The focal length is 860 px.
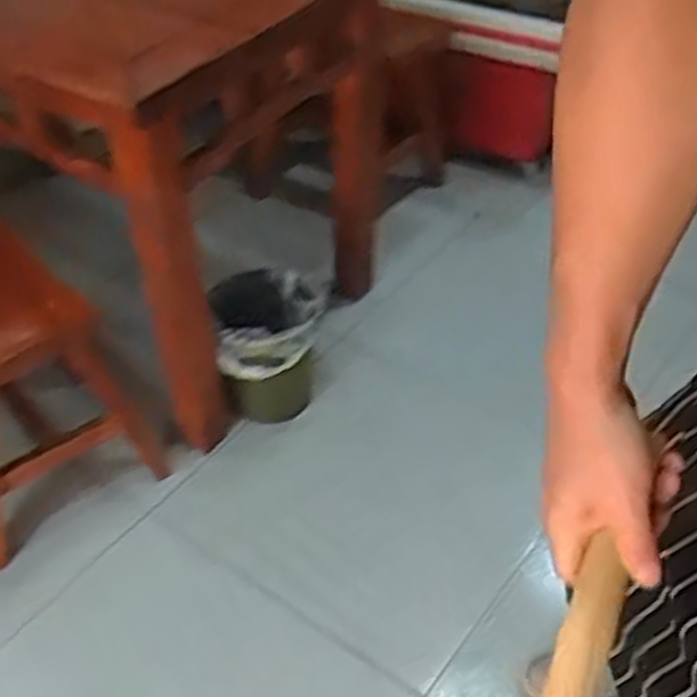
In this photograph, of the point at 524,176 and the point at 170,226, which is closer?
the point at 170,226

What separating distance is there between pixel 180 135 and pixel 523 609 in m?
0.96

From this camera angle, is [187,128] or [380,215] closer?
[187,128]

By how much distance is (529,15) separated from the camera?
2.19 m

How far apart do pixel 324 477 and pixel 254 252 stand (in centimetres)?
67.6

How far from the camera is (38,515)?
59.43 inches

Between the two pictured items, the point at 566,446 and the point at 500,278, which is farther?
the point at 500,278

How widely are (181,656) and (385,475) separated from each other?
1.882 ft

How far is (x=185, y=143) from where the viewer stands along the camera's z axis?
4.350 feet

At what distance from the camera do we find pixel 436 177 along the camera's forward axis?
239.0cm

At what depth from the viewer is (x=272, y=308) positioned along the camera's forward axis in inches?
64.97

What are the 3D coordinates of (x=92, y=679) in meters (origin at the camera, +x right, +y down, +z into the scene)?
(-0.431, 0.559, 1.385)

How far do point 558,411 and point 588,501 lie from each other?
0.188 feet

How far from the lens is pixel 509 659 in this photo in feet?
4.63

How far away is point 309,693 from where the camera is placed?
1.45 meters

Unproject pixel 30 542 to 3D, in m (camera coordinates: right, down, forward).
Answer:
(-0.573, 0.348, 1.487)

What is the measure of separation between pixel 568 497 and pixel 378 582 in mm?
1174

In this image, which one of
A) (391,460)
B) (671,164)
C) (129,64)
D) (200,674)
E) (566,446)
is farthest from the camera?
(391,460)

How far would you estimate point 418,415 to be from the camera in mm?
1908

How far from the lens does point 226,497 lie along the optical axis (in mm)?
1659

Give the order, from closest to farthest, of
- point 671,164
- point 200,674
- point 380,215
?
point 671,164 → point 200,674 → point 380,215

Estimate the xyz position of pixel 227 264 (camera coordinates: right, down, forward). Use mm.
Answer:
(-302, -209, 2141)

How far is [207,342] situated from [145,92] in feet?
1.57
